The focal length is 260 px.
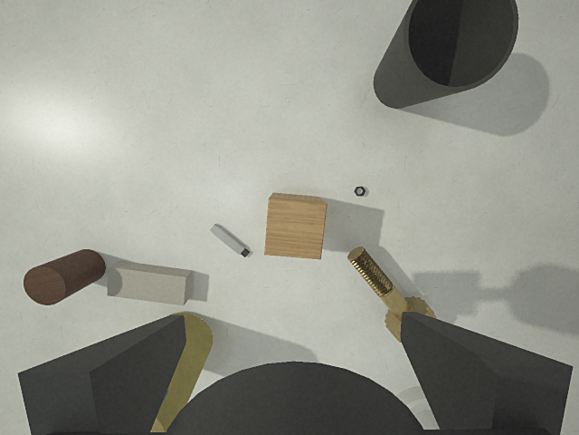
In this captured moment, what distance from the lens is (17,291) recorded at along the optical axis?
289 millimetres

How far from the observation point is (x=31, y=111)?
0.256 m

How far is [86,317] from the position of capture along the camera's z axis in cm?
29.5

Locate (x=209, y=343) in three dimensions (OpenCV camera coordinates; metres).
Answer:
(-0.088, 0.137, 0.283)

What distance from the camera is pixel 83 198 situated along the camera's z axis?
27.1 cm

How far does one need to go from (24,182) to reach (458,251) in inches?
18.30

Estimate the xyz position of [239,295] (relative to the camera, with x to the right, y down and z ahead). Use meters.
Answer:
(-0.056, 0.088, 0.291)

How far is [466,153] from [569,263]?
0.173 m

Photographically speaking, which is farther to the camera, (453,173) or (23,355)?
(23,355)

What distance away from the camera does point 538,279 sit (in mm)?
288

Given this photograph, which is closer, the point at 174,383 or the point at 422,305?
the point at 174,383

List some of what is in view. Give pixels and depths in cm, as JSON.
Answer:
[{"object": "plug", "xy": [229, 240], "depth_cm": 27.4}, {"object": "cylinder", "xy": [63, 276], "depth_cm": 23.4}, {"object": "cup", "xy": [445, 49], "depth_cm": 21.4}, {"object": "nut", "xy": [362, 193], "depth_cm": 26.8}, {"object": "block", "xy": [295, 226], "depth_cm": 21.1}, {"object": "bolt", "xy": [387, 291], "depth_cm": 25.5}]

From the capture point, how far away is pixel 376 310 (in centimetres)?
29.4

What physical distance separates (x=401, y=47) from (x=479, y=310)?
289 millimetres

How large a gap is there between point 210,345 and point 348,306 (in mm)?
160

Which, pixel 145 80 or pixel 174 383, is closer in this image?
pixel 174 383

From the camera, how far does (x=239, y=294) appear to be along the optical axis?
0.290 m

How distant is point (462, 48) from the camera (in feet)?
0.654
